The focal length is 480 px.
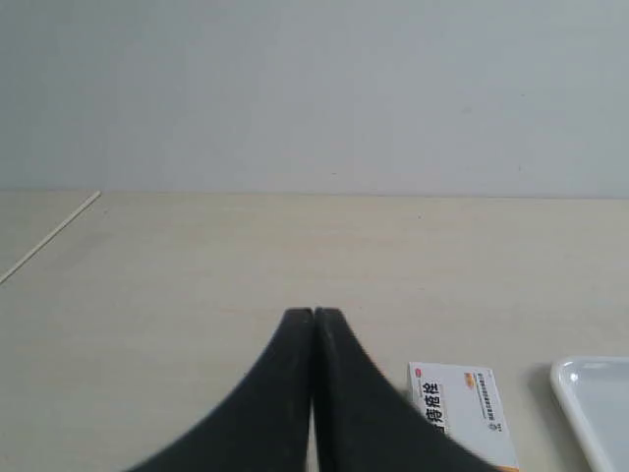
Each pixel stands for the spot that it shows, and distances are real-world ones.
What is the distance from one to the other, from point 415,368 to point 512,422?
77 mm

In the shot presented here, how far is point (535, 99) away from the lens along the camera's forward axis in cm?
65.0

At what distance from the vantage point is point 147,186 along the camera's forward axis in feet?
2.511

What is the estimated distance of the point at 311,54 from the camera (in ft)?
2.118

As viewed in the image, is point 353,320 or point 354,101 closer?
point 353,320

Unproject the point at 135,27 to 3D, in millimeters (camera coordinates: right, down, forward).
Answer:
(-235, -248, 647)

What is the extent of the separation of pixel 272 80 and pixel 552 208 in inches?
16.60

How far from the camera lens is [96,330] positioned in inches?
18.68

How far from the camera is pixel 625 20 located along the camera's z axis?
595mm

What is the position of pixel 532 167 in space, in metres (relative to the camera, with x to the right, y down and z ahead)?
(0.313, -0.066, 0.695)

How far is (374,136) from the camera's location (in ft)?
2.271

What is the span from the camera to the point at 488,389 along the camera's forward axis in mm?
356

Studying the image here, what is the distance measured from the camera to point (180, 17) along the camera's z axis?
25.04 inches

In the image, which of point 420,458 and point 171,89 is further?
point 171,89

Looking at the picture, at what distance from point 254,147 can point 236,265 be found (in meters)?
0.218

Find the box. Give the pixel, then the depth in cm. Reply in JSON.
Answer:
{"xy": [470, 405], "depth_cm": 34.4}

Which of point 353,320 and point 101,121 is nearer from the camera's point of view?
point 353,320

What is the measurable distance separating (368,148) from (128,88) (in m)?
0.351
